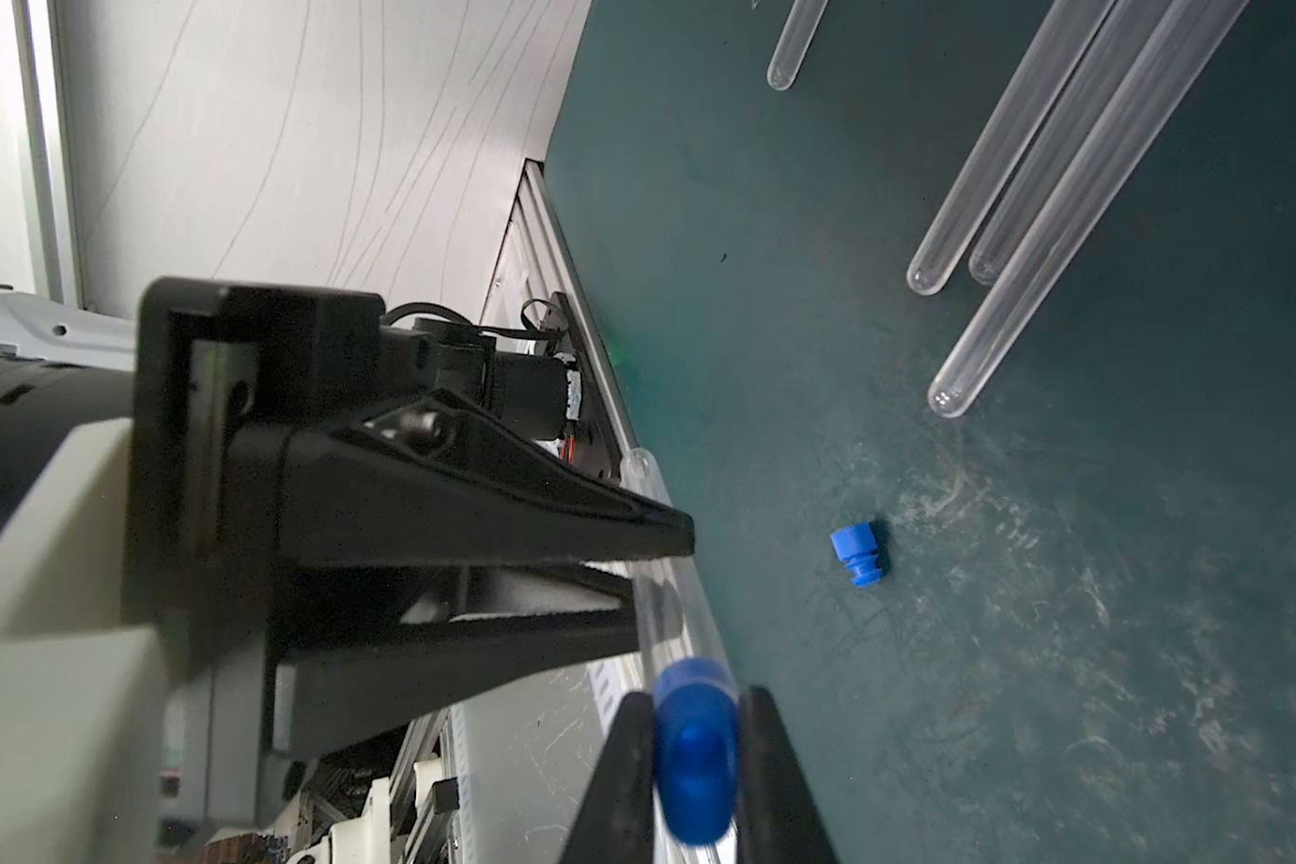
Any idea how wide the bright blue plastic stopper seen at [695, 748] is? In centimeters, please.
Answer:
1.1 cm
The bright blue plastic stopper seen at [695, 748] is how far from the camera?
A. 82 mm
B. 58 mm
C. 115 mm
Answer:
A
